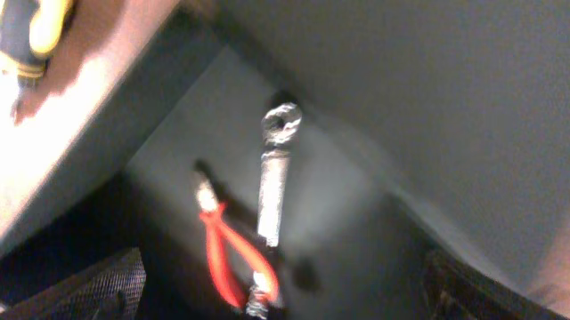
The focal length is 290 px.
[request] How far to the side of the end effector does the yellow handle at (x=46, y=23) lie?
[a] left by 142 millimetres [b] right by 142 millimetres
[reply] [a]
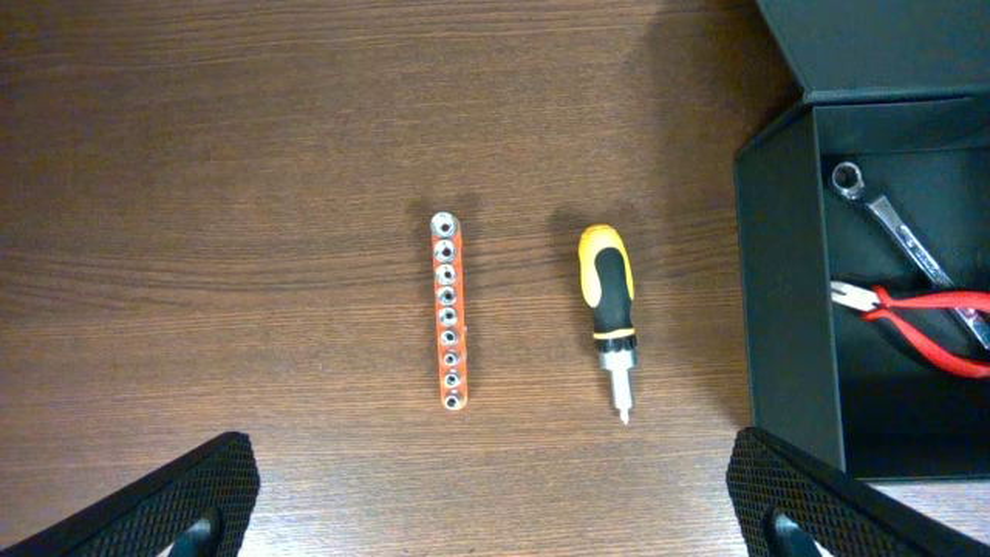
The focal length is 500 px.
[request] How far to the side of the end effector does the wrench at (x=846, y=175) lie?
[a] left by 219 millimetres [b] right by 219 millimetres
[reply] [b]
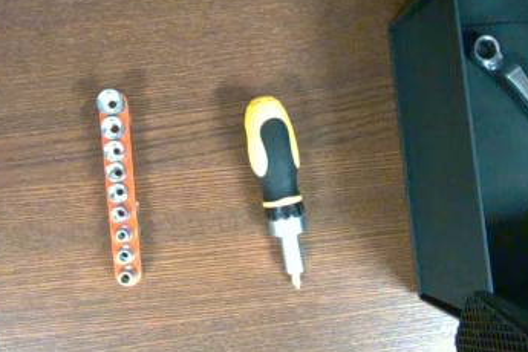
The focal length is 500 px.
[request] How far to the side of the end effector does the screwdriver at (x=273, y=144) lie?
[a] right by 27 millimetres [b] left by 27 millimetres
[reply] [a]
